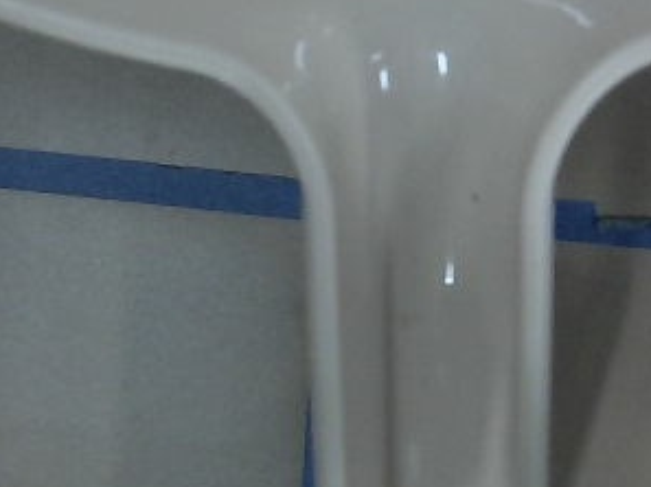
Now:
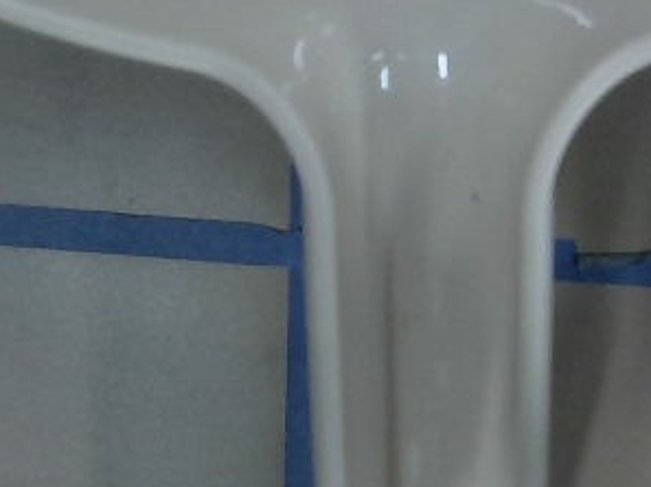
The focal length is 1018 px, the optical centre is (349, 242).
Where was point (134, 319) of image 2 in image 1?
[169, 268]
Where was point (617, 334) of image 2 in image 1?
[631, 296]
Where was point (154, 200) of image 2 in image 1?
[193, 153]
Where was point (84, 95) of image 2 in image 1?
hidden
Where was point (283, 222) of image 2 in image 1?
hidden
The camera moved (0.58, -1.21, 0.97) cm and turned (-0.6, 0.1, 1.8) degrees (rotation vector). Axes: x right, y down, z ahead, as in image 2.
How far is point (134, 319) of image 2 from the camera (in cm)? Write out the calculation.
Same point in image 1: (169, 268)
Lens distortion: small
Without the rotation = (169, 268) rotated by (0.6, -0.1, -1.8) degrees = (168, 263)
Shift in y = 263 - 319 = -56 px
Pixels from centre = 263 - 242 = 21 px
Depth = (focal length * move down - pixels from centre * move ahead) / shift = (1018 * (-1.21) - 21 * 0.97) / (-56) = (-1231.78 - 20.37) / (-56) = -1252.15 / (-56) = 22.4 cm
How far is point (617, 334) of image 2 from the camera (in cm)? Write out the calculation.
Same point in image 1: (631, 296)
Lens distortion: small
Without the rotation = (631, 296) rotated by (0.6, -0.1, -1.8) degrees = (630, 276)
Shift in y = 276 - 334 = -58 px
Pixels from centre = 276 - 242 = 34 px
Depth = (focal length * move down - pixels from centre * move ahead) / shift = (1018 * (-1.21) - 34 * 0.97) / (-58) = (-1231.78 - 32.98) / (-58) = -1264.76 / (-58) = 21.8 cm
